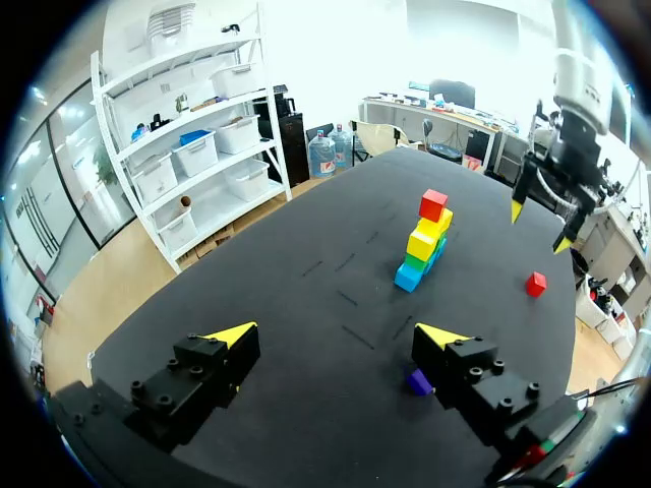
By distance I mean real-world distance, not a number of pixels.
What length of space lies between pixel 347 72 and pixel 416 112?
108.5 centimetres

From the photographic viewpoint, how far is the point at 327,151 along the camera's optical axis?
1916 millimetres

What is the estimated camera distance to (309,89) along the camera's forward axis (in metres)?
1.779

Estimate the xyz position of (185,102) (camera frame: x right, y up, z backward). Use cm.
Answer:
(-93.8, 91.9, -85.6)

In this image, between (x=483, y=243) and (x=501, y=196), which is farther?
(x=501, y=196)

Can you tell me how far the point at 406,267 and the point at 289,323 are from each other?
0.577 feet

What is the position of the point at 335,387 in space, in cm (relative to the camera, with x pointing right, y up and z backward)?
(0.0, -15.9, -20.8)

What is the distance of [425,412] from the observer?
0.174m

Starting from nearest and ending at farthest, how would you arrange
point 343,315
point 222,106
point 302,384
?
1. point 302,384
2. point 343,315
3. point 222,106

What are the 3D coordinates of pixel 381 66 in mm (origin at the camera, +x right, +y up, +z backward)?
(659, 2560, -2149)

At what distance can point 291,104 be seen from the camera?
157.0 cm

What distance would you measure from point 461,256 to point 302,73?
2253 mm

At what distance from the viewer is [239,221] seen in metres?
1.637

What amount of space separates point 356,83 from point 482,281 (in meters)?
2.791

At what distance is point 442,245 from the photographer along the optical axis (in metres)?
0.319

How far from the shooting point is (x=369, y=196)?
18.74 inches

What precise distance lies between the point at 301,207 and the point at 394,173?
11.37 inches

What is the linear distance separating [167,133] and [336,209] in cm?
159.8

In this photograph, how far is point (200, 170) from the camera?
3.700 feet

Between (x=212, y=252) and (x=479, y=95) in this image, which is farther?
(x=479, y=95)

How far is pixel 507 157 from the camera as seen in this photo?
5.308 ft

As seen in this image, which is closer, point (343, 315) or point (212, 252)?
point (343, 315)

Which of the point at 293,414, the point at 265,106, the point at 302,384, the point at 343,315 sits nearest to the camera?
the point at 293,414
